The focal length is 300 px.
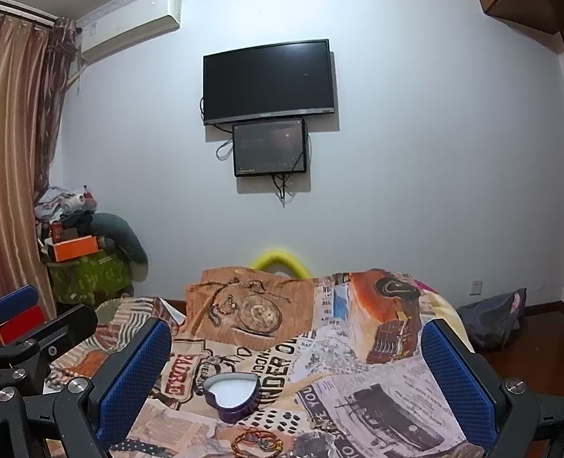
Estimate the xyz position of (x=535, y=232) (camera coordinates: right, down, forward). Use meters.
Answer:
(1.618, 0.003, 1.398)

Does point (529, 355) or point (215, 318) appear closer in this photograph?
point (215, 318)

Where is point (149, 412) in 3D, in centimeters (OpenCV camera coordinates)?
(-22.6, 30.4, 39.5)

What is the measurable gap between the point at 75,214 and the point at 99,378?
185.1 cm

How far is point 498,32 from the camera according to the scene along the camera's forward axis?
1.217 meters

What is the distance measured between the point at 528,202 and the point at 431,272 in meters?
0.812

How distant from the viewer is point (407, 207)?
1.537 metres

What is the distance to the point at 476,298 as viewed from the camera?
1.548 meters

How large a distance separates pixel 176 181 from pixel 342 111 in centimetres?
105.6

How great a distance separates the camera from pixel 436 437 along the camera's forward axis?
28.3 centimetres

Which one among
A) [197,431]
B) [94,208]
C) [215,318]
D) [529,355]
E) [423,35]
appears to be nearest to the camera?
[197,431]

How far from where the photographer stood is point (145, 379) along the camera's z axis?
3.56 inches

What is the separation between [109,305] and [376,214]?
1.450 metres

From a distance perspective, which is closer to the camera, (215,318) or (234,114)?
(215,318)

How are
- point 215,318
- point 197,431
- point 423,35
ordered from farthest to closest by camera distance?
point 423,35 > point 215,318 > point 197,431

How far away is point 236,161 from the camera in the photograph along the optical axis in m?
1.579

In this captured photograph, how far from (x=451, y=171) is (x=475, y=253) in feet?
1.691

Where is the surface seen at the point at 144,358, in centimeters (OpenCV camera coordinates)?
(-5.0, 4.6, 9.3)

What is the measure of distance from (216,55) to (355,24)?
82.9 centimetres

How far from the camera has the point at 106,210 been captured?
1.856 m

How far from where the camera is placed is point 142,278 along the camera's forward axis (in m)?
1.896

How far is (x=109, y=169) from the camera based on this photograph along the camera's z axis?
5.925ft
